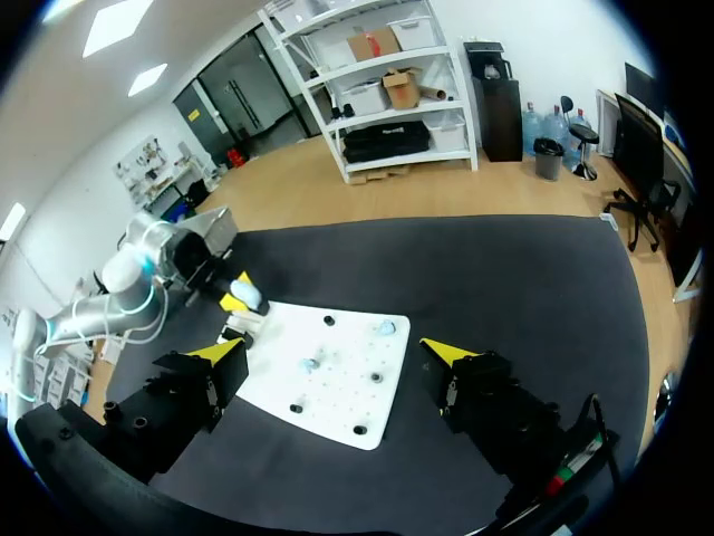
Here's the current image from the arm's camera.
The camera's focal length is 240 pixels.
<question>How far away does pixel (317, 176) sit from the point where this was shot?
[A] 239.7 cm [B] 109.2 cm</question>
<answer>A</answer>
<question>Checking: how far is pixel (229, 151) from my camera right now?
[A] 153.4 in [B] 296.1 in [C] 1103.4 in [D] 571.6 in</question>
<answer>A</answer>
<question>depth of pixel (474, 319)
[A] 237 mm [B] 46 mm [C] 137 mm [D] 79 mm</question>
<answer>A</answer>
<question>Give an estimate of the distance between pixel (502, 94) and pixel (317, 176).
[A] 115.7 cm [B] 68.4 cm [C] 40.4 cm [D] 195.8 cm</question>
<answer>D</answer>
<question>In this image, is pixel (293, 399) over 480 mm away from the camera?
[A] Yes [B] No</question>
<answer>B</answer>
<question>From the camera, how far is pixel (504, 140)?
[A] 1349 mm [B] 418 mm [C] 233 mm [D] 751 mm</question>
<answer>A</answer>
